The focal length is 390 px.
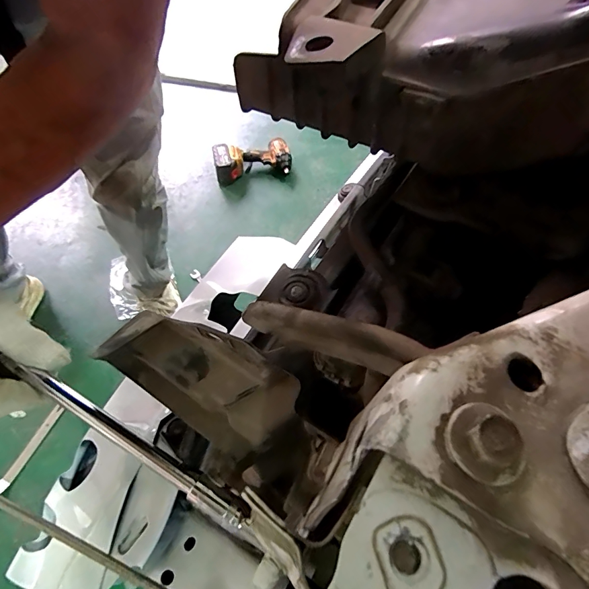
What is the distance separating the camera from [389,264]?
21.7 cm

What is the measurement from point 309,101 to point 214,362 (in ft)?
0.619

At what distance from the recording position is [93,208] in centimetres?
119.6

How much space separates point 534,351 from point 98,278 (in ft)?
3.719

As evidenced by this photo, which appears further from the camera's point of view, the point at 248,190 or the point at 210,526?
the point at 248,190

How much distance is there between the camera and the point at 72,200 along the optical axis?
46.92 inches

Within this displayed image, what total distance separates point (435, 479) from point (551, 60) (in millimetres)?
175

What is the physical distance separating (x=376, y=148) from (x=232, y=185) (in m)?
1.074

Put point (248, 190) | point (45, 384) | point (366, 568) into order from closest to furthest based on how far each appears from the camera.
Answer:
1. point (366, 568)
2. point (45, 384)
3. point (248, 190)

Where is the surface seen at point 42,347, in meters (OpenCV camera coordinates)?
(-0.206, 0.043, 0.317)

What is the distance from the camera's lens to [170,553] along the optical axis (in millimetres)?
284

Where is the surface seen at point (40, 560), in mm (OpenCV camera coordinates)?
(-200, 209, 305)

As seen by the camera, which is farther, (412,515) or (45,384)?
(45,384)

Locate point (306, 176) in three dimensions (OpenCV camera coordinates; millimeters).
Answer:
(41, -393, 1291)

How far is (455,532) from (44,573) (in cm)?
35.3

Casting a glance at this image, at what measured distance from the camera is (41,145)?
26.9cm

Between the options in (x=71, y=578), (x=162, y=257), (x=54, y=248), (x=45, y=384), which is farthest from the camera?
(x=54, y=248)

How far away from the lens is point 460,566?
80mm

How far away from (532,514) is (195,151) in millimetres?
1474

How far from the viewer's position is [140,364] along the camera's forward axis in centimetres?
32.4

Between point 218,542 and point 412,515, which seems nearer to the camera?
point 412,515

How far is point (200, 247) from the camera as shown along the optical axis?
3.673 feet

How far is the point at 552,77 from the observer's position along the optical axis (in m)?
0.165
